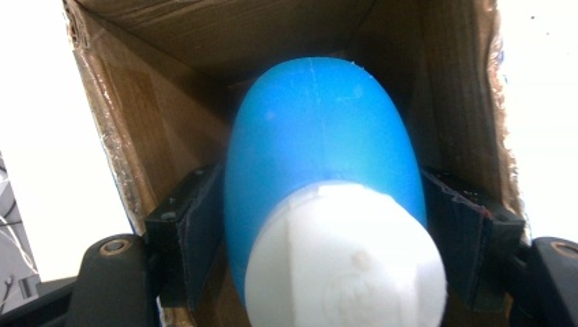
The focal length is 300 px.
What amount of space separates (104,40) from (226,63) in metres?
0.08

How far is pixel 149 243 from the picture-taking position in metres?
0.06

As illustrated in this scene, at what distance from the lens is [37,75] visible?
249 mm

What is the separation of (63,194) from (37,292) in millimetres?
103

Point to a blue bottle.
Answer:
[321, 128]

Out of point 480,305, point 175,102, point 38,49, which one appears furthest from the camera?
point 38,49

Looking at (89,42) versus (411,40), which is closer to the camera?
(89,42)

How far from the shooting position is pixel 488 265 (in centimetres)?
6.5

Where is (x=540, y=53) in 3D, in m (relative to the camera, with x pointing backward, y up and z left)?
(-0.222, 0.084, -0.190)

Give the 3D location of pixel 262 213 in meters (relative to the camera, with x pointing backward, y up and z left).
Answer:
(-0.075, -0.012, 0.007)

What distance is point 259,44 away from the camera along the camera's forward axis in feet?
0.42

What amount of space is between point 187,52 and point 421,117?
0.312 ft

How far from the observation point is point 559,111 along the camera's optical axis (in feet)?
0.74

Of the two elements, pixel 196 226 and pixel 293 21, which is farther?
pixel 293 21

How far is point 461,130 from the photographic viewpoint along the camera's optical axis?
0.284 ft

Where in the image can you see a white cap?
(345,262)

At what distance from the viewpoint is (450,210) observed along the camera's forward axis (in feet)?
0.24

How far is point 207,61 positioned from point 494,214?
0.13 m

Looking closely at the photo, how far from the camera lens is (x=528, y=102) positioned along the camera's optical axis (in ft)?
0.74

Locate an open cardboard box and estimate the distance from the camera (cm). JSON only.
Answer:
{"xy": [123, 128], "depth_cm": 7.6}
